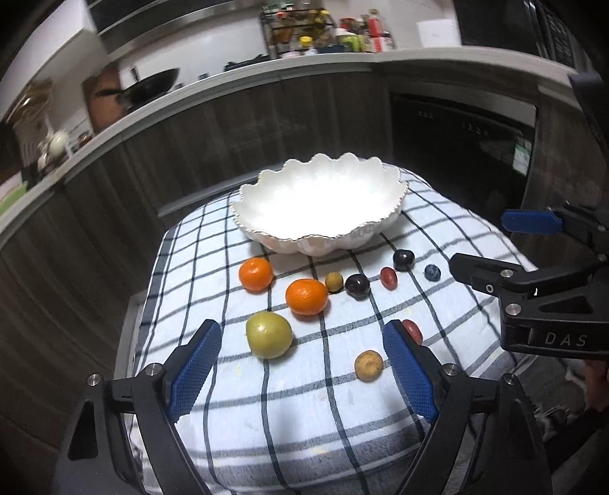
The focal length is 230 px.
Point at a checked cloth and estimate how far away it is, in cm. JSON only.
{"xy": [295, 423], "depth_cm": 16.9}
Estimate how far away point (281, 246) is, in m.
0.285
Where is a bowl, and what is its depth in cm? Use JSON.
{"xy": [324, 205], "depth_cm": 42.3}
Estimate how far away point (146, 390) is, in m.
0.056
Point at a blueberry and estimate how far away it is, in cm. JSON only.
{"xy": [432, 272], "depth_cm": 24.8}
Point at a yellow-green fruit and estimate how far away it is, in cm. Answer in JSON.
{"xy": [267, 330], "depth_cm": 20.5}
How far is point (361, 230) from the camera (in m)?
0.257
